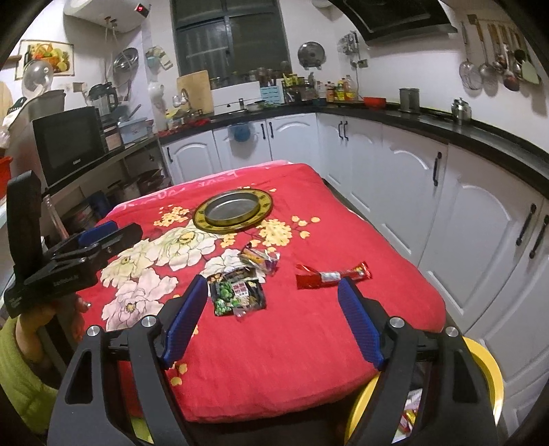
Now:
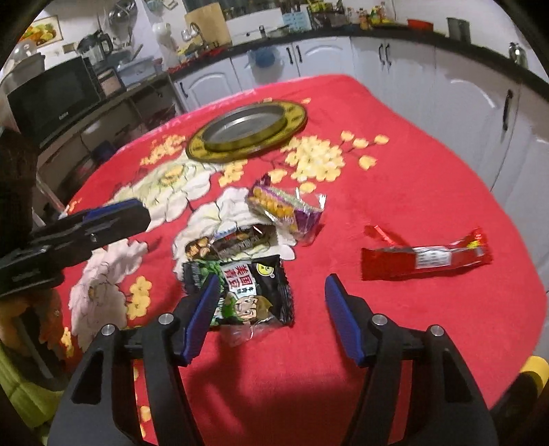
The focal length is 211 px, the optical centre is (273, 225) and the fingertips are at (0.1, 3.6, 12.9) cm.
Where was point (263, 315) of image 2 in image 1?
[252, 303]
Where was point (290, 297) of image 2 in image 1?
[264, 297]
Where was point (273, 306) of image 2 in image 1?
[257, 300]
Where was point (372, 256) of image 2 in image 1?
[300, 277]
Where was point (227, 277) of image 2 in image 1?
[234, 289]
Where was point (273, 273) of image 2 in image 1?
[256, 286]
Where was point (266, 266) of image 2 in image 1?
[253, 282]
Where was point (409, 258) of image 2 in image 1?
[318, 277]
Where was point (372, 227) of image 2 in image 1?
[300, 265]
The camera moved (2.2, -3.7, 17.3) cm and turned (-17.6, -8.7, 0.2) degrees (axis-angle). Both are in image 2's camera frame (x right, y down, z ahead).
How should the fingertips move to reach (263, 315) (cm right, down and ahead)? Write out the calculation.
Same point in image 1: (252, 303)
Lens distortion: small
Without the rotation = (252, 303) rotated by (17.6, 8.7, -0.2) degrees = (285, 235)
Shift in y = 235 - 315 = -80 px
Pixels from centre = 235 - 225 = 10 px
Depth = (focal length × move down - pixels from centre × move ahead) / shift = (211 × (-3.7) - 10 × 17.3) / (-80) = (-780.7 - 173) / (-80) = -953.7 / (-80) = 11.9 cm
Right of the camera ≈ -0.6 cm
Down from the camera ≈ 5.5 cm
Offset = (right, down, depth) - fingertips = (-0.6, 5.5, 11.9) - (0.1, 3.6, 12.9) = (-0.7, 1.9, -1.0) cm
If I closed now, would that point be between the fingertips? maybe
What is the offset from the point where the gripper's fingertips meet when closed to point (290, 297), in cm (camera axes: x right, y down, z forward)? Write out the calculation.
Same point in image 1: (264, 297)
Lens distortion: small
Without the rotation = (264, 297) rotated by (17.6, 8.7, -0.2) degrees = (296, 230)
Shift in y = 230 - 297 = -67 px
Pixels from centre = 230 - 225 = 5 px
Depth = (focal length × move down - pixels from centre × move ahead) / shift = (211 × (-3.7) - 5 × 17.3) / (-67) = (-780.7 - 86.5) / (-67) = -867.2 / (-67) = 12.9 cm
Right of the camera ≈ 1.1 cm
Down from the camera ≈ 4.7 cm
Offset = (right, down, depth) - fingertips = (1.1, 4.7, 12.9) - (0.1, 3.6, 12.9) = (1.0, 1.1, 0.0) cm
If I closed now, would that point be between the fingertips? yes
